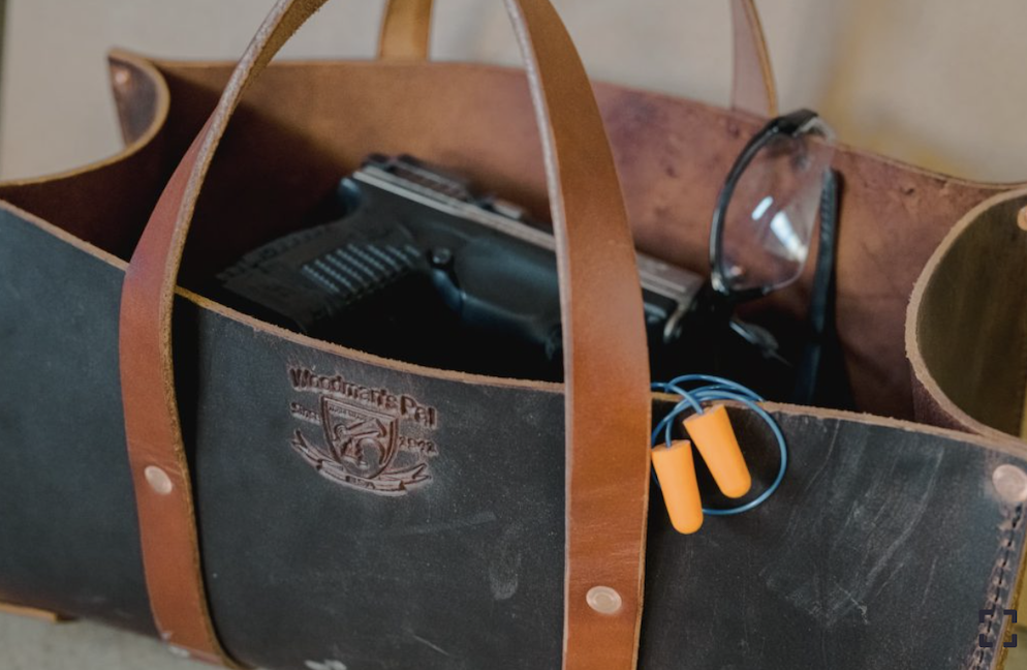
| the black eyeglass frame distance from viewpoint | 65.6 centimeters. |
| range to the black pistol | 65.4 centimeters. |
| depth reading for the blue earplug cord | 51.8 centimeters. |
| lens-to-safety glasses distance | 68.0 centimeters. |
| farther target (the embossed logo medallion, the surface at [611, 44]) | The surface at [611, 44]. |
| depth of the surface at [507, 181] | 73.2 centimeters. |
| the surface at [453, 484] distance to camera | 55.7 centimeters. |
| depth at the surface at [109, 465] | 60.1 centimeters. |
